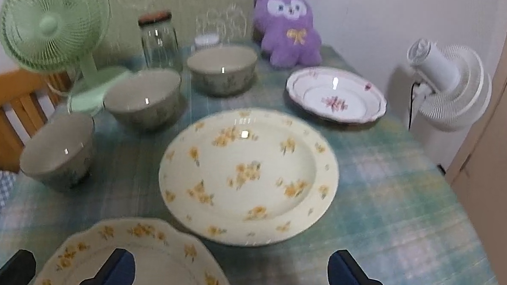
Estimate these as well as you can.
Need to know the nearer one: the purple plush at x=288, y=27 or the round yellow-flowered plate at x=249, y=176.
the round yellow-flowered plate
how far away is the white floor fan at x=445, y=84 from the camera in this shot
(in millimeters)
506mm
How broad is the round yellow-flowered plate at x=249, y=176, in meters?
0.202m
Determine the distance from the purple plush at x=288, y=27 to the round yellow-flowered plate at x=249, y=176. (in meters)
0.363m
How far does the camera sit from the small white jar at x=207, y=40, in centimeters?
48.4cm
